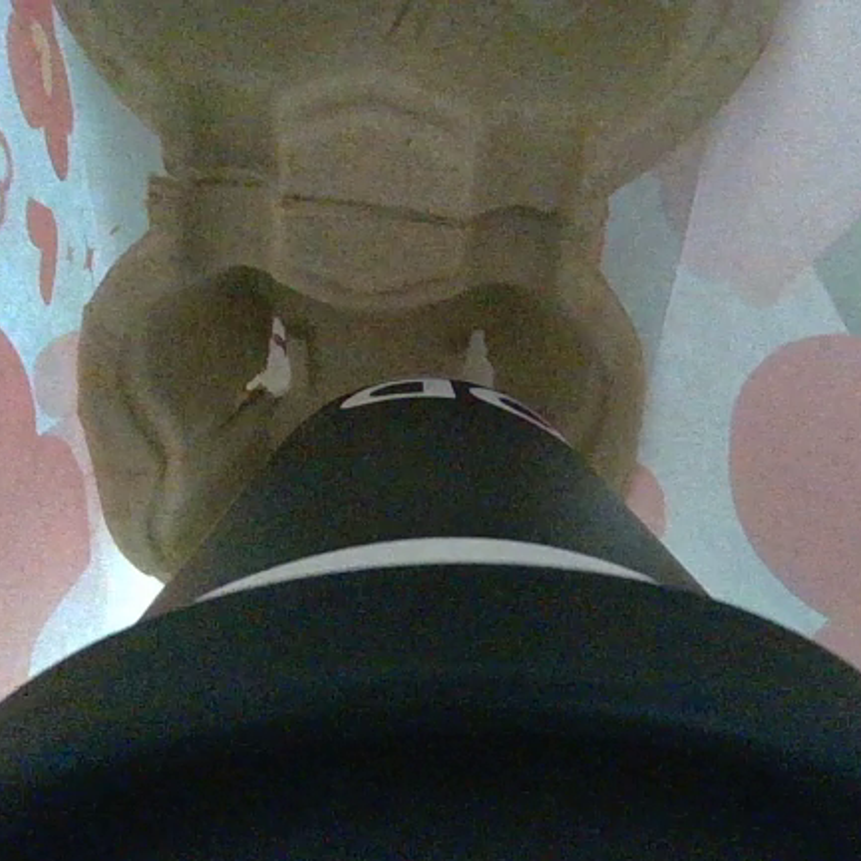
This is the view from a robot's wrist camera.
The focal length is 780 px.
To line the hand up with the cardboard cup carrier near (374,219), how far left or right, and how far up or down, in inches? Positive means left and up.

0.5, 2.2

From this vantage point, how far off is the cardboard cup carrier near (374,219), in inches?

5.3

